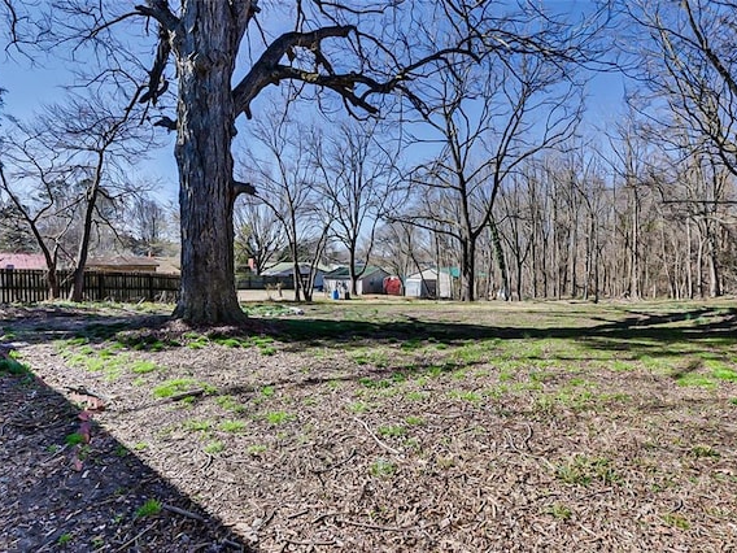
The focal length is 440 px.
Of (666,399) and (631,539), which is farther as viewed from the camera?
(666,399)

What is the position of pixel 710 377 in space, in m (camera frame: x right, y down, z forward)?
(2.98, 0.88, 3.78)

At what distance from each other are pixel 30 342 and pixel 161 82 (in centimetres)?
542

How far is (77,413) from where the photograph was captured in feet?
10.6

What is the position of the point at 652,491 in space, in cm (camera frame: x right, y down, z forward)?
(130, 99, 200)

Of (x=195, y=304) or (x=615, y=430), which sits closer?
(x=615, y=430)

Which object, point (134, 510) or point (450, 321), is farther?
point (450, 321)

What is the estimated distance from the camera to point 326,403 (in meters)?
3.21

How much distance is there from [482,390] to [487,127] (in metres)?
15.3

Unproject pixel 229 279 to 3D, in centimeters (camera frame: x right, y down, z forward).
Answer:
(-179, 4, 571)

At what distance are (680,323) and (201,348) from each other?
8486mm

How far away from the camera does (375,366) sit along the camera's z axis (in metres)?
4.22

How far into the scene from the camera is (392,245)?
37309mm

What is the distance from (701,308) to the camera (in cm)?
1093

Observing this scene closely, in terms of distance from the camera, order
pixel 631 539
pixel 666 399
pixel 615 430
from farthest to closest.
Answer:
pixel 666 399 → pixel 615 430 → pixel 631 539

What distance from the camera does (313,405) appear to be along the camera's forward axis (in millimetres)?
3169

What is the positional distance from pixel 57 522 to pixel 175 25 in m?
5.86

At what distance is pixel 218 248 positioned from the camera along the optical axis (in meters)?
5.56

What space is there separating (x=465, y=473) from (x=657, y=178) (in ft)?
39.9

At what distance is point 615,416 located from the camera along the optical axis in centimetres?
284

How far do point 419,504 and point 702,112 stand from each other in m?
9.42

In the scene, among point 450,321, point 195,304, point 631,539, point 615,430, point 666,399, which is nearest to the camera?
point 631,539

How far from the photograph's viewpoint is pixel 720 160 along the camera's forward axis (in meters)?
8.27
